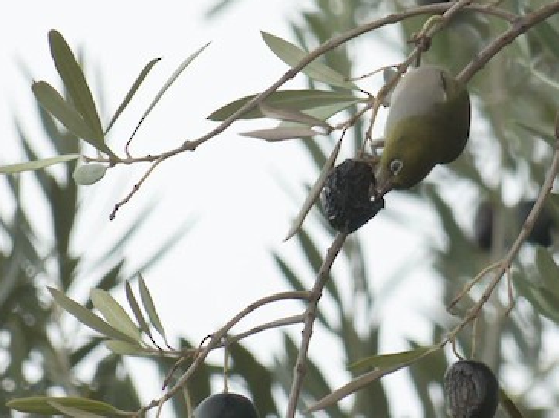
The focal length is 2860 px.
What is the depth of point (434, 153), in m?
0.94
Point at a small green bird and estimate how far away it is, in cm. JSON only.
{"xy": [423, 127], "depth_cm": 93.1}
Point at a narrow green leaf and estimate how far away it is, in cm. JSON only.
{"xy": [291, 103], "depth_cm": 99.5}
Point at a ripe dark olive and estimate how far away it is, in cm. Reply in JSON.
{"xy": [351, 196], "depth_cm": 96.0}
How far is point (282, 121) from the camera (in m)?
0.97
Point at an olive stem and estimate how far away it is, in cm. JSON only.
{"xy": [552, 167], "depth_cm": 93.2}
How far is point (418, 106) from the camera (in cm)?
93.5
